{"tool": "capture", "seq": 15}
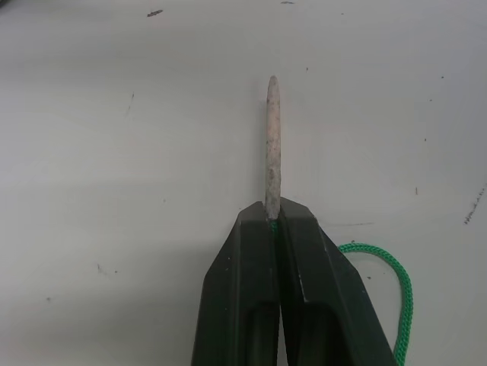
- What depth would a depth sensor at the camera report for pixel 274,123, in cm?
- Approximately 10.0 cm
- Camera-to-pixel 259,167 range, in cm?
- Approximately 10.7 cm
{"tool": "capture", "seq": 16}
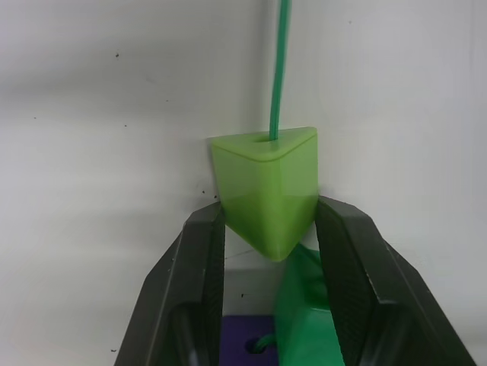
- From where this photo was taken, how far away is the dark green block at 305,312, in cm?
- Approximately 8.4 cm
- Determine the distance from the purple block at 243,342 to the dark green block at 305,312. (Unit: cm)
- Approximately 3.6 cm
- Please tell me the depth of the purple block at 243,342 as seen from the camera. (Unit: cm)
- Approximately 10.7 cm
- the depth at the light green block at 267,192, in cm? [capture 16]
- Approximately 7.5 cm
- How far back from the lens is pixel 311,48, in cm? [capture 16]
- Approximately 8.5 cm
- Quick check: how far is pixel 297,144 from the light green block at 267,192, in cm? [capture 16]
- Approximately 1.5 cm
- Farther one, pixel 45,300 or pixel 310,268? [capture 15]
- Pixel 45,300
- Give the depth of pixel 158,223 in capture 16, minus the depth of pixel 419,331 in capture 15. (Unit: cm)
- 2.1 cm
